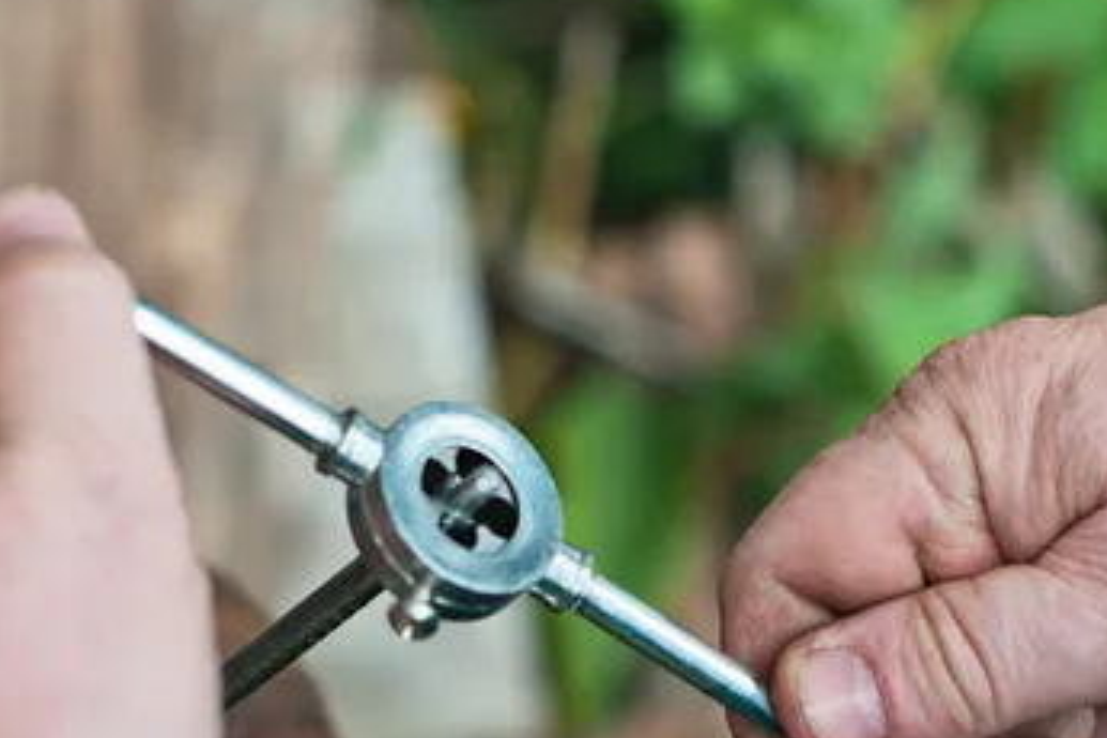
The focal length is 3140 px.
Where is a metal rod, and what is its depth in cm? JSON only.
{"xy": [184, 348], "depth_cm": 56.8}
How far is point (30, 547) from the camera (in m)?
0.517
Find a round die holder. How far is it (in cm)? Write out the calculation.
Pixel: (457, 518)
Edges: (428, 636), (476, 409)
Size in pixels = sqrt((476 - 428)^2 + (636 - 409)^2) = 232 px
Actual size: about 4.3 cm
Distance = focal length * actual size / size in pixels = 3140 * 4.3 / 232 = 58.2 cm
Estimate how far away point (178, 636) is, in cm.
52.6
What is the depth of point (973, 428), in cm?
68.1
